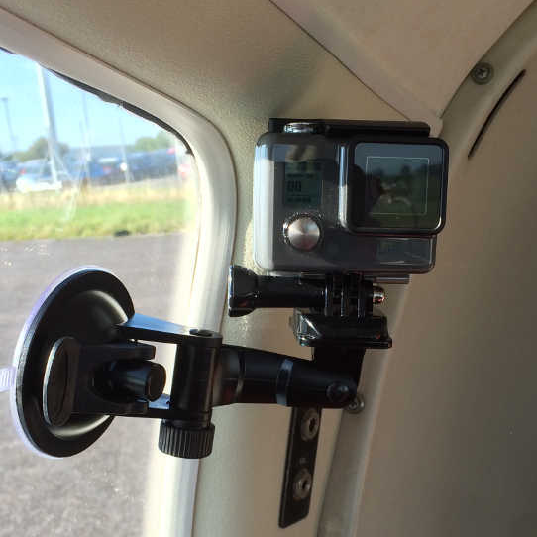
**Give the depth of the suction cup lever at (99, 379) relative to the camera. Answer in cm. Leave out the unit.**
41.3

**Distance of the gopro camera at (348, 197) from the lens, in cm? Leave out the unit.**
41.3

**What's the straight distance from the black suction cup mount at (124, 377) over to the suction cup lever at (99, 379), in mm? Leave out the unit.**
10

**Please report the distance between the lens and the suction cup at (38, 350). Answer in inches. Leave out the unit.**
15.8

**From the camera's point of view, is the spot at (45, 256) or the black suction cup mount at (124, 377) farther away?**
spot at (45, 256)

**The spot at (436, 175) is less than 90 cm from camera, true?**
Yes

